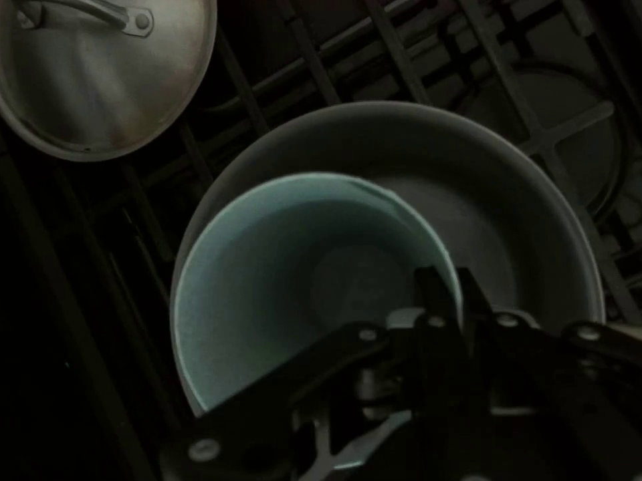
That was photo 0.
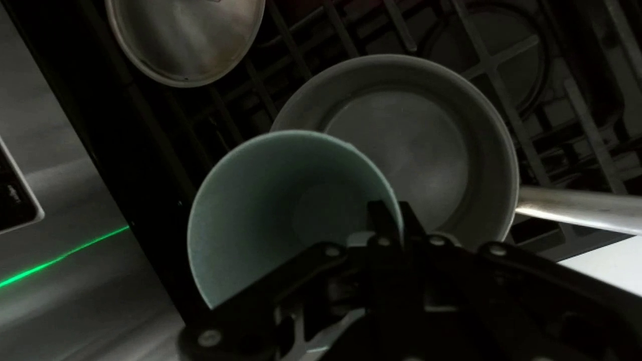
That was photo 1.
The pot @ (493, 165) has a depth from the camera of 28.8 centimetres.
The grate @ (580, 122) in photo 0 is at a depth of 28.4 centimetres.
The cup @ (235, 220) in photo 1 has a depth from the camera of 19.8 centimetres.
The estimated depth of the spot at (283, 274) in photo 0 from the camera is 22.7 centimetres.
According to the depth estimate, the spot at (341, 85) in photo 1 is 30.3 centimetres from the camera.
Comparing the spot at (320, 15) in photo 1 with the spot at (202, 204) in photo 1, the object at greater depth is the spot at (320, 15) in photo 1.
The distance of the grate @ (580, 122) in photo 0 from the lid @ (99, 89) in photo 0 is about 33.0 centimetres.
